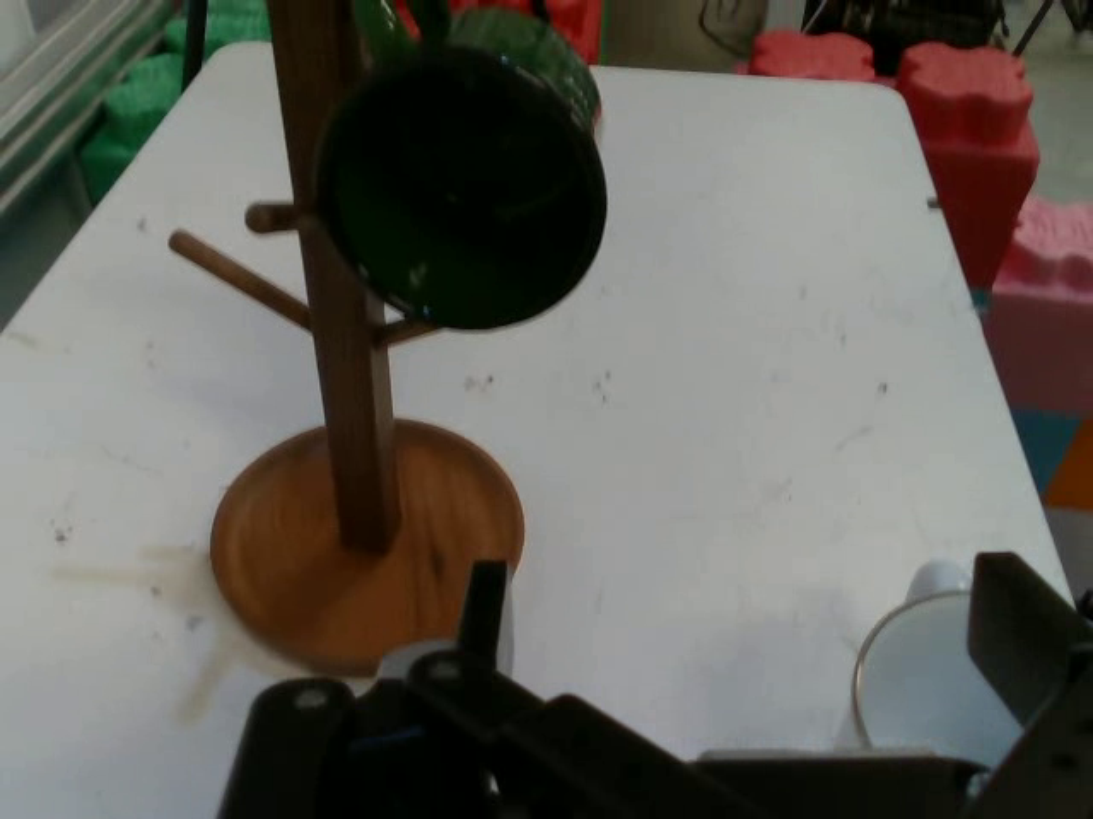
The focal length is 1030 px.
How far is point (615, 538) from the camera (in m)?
0.520
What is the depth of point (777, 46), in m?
1.052
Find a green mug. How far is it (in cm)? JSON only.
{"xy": [465, 188], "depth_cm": 38.0}
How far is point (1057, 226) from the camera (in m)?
1.134
